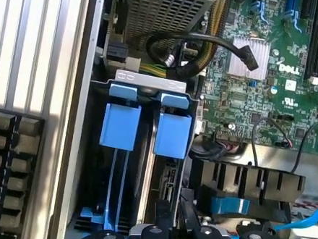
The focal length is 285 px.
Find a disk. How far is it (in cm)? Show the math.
Location: (172, 135)
Edges: (168, 157), (176, 115)
Span in pixels = sqrt((176 - 168)**2 + (157 - 115)**2) = 43 px
True span ~ 2.6 cm
Depth = focal length * true span / span in pixels = 285 * 2.6 / 43 = 17.2 cm
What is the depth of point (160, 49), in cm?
29.6
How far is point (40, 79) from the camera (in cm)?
31.5
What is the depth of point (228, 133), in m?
0.320
